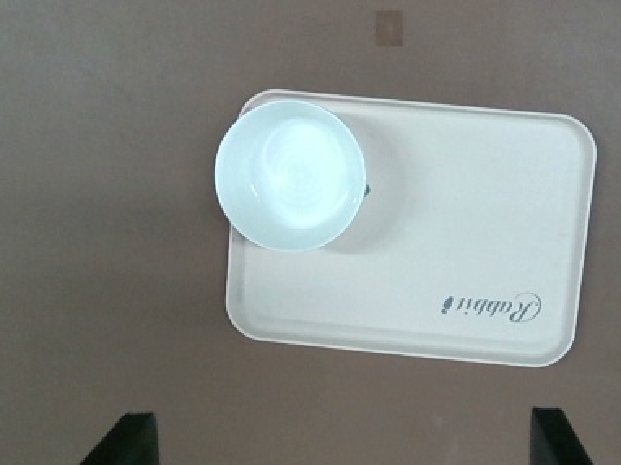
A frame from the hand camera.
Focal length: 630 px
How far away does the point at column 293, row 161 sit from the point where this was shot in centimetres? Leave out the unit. 53.5
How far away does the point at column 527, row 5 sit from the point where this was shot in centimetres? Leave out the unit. 49.7
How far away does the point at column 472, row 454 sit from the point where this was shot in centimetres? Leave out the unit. 56.9
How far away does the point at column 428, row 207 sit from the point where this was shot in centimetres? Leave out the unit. 53.8
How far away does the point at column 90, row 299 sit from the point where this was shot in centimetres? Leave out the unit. 59.9
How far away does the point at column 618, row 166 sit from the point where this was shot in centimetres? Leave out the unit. 50.7
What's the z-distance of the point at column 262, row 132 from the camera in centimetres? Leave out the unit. 52.1
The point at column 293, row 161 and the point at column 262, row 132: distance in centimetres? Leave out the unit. 3.6
